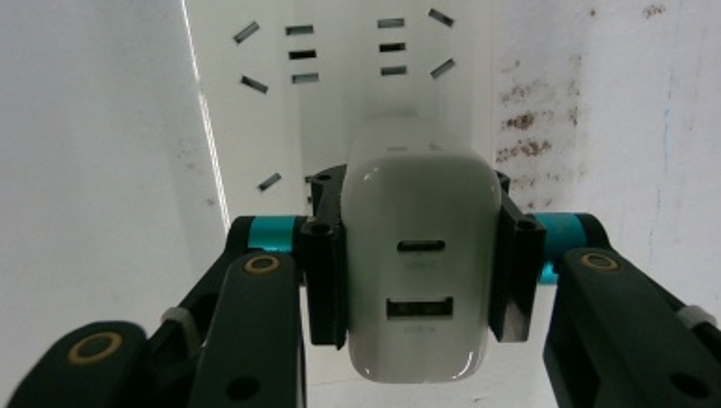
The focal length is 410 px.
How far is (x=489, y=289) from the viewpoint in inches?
3.41

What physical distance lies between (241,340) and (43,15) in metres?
0.134

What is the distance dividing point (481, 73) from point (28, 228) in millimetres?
167

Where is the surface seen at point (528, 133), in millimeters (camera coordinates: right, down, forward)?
(64, -27, 154)

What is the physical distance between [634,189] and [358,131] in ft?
0.410

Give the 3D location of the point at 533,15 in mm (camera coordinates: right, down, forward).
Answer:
(61, -67, 141)

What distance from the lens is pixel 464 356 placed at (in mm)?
90

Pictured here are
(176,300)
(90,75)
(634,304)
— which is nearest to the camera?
(634,304)

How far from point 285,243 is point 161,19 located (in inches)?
3.74

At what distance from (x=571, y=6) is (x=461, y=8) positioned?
5.7cm

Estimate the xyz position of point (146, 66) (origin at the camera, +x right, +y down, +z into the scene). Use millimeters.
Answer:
(-72, -46, 135)

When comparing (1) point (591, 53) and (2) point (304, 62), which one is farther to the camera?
(1) point (591, 53)

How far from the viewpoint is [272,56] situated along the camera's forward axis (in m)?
0.112

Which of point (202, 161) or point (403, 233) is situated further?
point (202, 161)

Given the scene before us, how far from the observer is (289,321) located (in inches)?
2.38

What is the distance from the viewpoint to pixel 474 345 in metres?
0.089

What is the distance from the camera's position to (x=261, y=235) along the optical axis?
0.086m

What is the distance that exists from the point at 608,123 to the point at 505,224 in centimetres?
10.5

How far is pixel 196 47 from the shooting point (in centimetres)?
11.0

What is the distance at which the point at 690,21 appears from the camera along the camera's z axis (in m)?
0.146

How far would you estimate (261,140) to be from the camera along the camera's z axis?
0.390 feet

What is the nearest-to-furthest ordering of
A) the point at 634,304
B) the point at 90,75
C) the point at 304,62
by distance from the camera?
the point at 634,304
the point at 304,62
the point at 90,75

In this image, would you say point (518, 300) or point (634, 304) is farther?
point (518, 300)
